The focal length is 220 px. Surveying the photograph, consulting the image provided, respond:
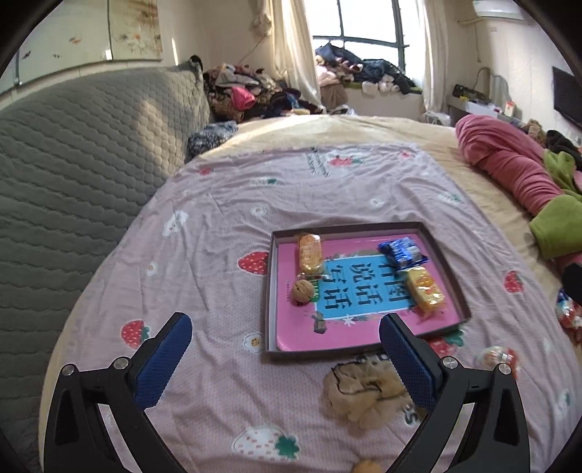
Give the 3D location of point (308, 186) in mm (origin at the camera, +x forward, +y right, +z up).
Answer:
(564, 55, 162)

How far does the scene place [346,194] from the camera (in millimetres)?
523

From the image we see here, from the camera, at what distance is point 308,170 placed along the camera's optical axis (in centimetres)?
63.6

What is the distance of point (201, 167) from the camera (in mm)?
748

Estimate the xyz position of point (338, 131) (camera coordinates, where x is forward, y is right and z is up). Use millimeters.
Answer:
(1012, 258, 602)

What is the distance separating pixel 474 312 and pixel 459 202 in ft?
1.146

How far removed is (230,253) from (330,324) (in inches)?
9.20

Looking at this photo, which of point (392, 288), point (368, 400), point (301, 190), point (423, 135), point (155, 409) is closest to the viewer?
point (368, 400)

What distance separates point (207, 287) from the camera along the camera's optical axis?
37.1cm

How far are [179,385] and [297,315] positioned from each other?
0.666 ft

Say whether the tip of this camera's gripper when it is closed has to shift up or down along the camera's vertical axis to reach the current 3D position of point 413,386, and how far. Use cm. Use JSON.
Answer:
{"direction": "down", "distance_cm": 2.0}

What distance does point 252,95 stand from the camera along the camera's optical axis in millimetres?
1374

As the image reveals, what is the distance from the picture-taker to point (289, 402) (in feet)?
0.749

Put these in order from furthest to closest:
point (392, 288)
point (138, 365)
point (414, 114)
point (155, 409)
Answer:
point (414, 114) → point (392, 288) → point (155, 409) → point (138, 365)

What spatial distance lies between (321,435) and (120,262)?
1.674ft

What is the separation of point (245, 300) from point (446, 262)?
1.144 feet

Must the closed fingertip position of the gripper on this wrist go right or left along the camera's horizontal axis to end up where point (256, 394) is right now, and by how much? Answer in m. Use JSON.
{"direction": "left", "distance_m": 0.038}

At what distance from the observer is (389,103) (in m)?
2.133

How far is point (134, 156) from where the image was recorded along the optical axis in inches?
25.07

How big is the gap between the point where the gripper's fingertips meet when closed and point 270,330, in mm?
178

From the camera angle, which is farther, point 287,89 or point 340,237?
point 287,89

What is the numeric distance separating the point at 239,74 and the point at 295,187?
64.59 inches

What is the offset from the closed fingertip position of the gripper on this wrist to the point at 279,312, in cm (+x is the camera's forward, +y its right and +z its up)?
(19.6, -1.2, -6.0)

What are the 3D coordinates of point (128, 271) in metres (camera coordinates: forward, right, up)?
(0.399, -0.344, -0.047)

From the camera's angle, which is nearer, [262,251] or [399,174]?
[262,251]

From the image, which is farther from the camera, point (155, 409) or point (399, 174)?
point (399, 174)

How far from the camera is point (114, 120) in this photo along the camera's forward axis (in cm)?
51.0
